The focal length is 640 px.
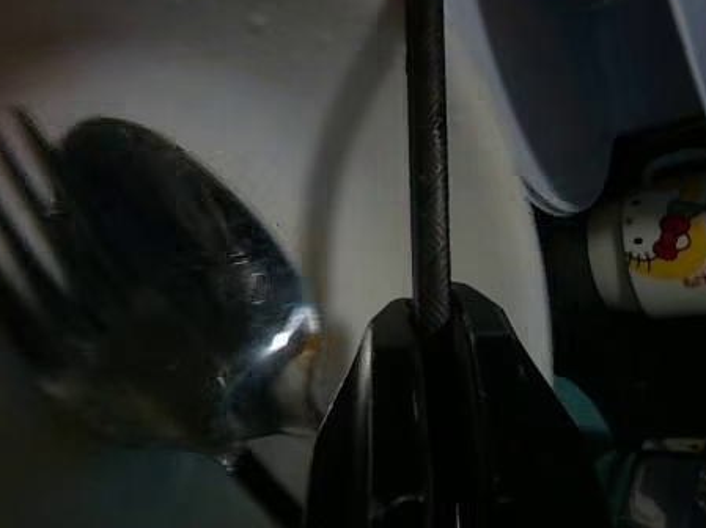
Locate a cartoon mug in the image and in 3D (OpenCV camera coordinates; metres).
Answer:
(670,242), at (0.177, -0.012, 0.348)

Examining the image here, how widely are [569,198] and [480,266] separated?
7.46 inches

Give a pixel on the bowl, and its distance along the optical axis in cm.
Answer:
(268,36), 13.5 cm

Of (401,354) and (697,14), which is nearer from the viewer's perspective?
(401,354)

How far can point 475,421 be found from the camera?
0.074 metres

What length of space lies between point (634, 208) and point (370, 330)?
324 mm

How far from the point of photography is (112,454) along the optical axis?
0.122 metres

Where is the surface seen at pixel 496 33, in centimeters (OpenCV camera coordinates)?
(6.6, -10.6, 28.5)

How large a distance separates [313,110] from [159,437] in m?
0.077

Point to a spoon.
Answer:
(175,274)

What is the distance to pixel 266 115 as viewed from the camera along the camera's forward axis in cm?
14.3

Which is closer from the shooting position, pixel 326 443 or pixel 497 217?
pixel 326 443

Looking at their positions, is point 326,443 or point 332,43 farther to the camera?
point 332,43

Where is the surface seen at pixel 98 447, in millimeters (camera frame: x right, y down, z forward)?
(-47, 33, 122)

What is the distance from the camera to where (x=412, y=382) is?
0.081 m

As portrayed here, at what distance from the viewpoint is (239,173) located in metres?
0.142

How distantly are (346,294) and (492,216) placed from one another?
0.043 meters

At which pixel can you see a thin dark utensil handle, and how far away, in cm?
(419, 85), 9.8 cm

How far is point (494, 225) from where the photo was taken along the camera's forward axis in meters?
0.160

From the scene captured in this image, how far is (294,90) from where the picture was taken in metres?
0.144

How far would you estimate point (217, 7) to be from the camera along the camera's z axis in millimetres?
129
